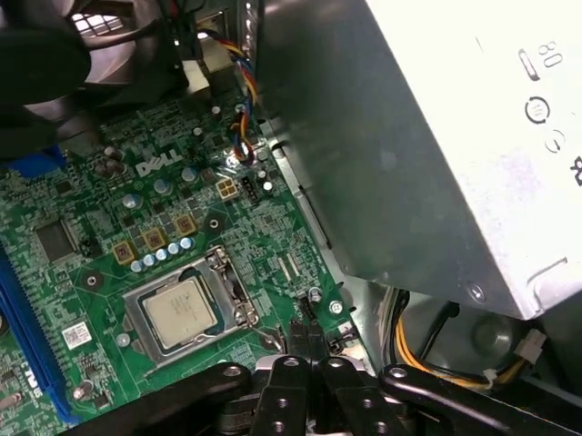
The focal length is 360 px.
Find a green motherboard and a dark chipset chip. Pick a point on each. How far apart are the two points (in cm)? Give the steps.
Green motherboard: at (89, 227), depth: about 20.4 cm
Dark chipset chip: at (53, 236), depth: about 19.9 cm
Difference in the image plane: about 1.9 cm
Depth difference = 20.4 - 19.9 = 0.5 cm
Distance = sqrt(difference in the image plane^2 + depth difference^2) = sqrt(1.9^2 + 0.5^2) = 2.0 cm
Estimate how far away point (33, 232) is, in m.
0.200
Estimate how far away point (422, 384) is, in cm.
10.0
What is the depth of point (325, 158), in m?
0.162
